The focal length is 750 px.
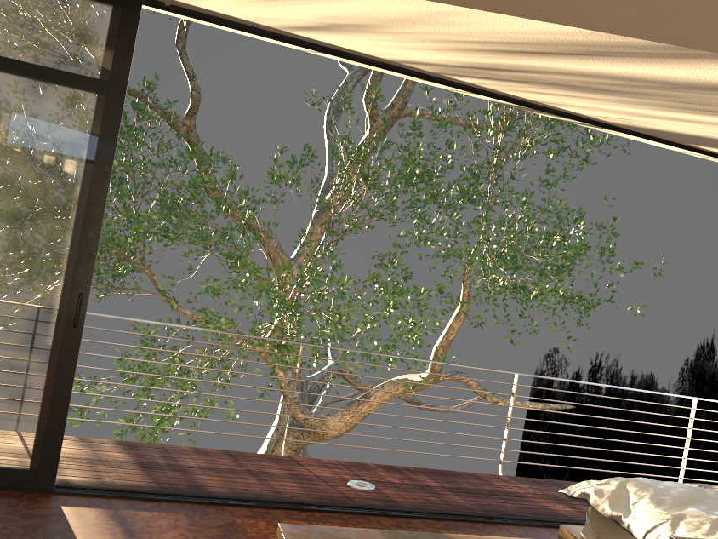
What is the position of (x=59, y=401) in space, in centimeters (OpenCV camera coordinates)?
(-147, 65, 381)

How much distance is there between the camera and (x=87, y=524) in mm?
3523

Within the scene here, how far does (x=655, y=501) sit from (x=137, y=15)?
3374 mm

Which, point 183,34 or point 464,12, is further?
point 183,34

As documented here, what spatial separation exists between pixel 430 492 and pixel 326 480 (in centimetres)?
68

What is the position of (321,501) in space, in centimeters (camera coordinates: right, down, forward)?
(-21, 132, 432)

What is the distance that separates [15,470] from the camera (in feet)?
12.4

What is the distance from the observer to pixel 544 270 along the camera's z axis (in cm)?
852

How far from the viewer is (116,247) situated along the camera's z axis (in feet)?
29.7

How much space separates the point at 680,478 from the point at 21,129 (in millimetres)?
5408

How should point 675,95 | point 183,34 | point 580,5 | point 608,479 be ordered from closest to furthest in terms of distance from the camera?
point 580,5 → point 675,95 → point 608,479 → point 183,34

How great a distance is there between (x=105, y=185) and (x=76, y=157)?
181 millimetres

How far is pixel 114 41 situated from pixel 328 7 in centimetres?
152

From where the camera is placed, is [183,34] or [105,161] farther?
[183,34]

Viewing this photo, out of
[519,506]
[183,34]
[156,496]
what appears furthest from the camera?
[183,34]

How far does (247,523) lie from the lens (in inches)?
151

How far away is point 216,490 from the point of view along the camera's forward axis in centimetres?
422

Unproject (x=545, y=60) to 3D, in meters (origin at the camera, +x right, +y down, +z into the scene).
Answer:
(0.69, -0.77, 2.72)

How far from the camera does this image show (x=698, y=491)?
141 inches

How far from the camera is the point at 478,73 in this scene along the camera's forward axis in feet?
11.7

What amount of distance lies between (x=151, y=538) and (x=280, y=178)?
17.9 feet

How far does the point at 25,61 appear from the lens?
3685 mm

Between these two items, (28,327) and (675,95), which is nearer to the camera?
(675,95)
